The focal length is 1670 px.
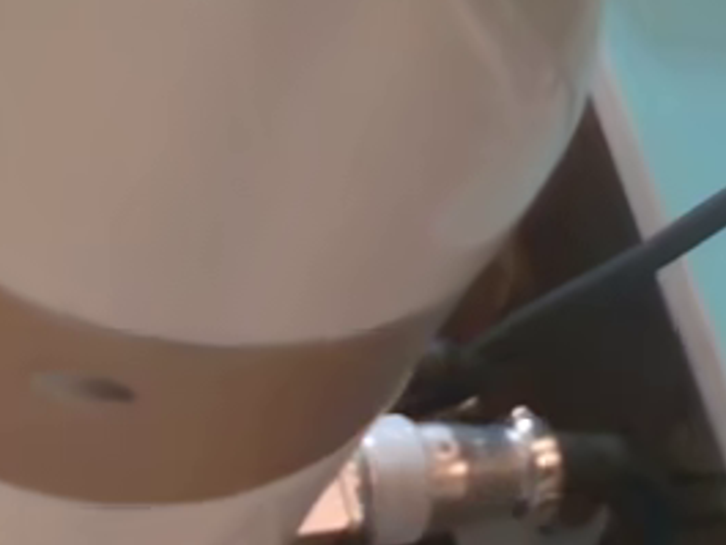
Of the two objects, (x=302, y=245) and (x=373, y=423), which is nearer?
(x=302, y=245)

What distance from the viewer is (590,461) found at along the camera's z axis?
1.087 ft

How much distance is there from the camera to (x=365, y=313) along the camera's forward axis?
0.161 metres

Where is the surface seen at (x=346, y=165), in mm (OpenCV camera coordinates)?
(-1, -9, 141)

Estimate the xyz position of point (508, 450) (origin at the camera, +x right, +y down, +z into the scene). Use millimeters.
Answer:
(28, 34, 322)

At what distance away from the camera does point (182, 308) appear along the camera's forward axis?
15.5 centimetres

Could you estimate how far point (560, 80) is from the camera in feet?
0.526

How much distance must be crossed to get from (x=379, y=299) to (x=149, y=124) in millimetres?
34

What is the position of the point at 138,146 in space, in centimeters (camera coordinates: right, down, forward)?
(-1.8, -1.0, 13.7)

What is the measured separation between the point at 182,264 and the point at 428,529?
0.572 ft

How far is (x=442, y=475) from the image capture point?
1.030 ft

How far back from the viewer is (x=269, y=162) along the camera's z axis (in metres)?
0.138

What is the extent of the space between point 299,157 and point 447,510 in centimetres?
18.6

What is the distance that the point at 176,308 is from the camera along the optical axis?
155 mm

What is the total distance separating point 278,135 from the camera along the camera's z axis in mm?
136

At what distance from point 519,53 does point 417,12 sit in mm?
18

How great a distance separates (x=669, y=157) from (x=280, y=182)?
308 millimetres

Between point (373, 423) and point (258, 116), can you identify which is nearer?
point (258, 116)

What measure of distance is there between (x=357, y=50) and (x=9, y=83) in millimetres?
28

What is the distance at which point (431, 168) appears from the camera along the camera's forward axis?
0.483 ft
